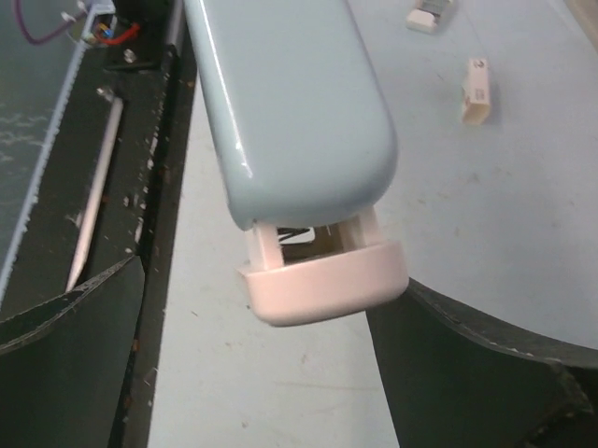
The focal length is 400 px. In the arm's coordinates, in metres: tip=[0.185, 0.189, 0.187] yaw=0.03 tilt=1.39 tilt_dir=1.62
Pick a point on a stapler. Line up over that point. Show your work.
Stapler: at (303, 131)
Where the gripper would land: (251, 269)
Offset right in the image ≈ 0.020 m
Offset up in the image ≈ -0.013 m, ignoring height (the point only appears above the landing spot because of the viewpoint)
Image right, in the arm's axes = (cos(yaw), sin(yaw)) = (cos(0.03), sin(0.03)) = (1.000, 0.030)
Image up, in the arm's axes = (-sin(yaw), cos(yaw)) = (-0.030, 1.000)
Move = offset right × image right + offset up × image up = 0.020 × (1.000, 0.030) + (-0.013) × (-0.030, 1.000) = (0.020, -0.012) m
Target = tip + move = (0.185, 0.189) + (0.020, -0.012) = (0.205, 0.177) m
Length of the move = √(0.020² + (-0.012)²) = 0.023 m
Lined up before the move (within 0.02 m)? 0.023 ≥ 0.02, so no
